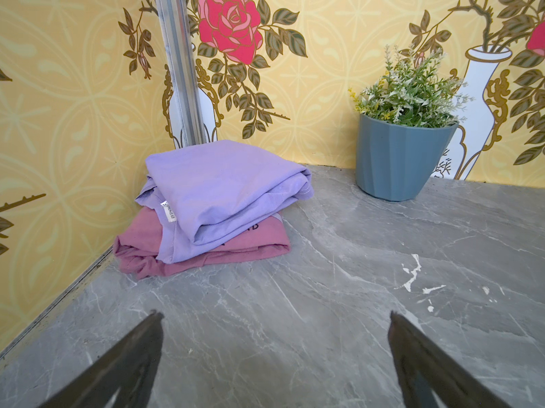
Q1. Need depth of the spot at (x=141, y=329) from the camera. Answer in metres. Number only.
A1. 0.087

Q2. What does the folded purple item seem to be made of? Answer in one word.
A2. Fabric

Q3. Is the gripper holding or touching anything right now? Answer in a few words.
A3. No, nothing

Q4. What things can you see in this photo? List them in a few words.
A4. Folded clothes, potted plant, gripper fingers

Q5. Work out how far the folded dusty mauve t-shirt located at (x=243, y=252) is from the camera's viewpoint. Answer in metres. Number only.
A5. 0.288

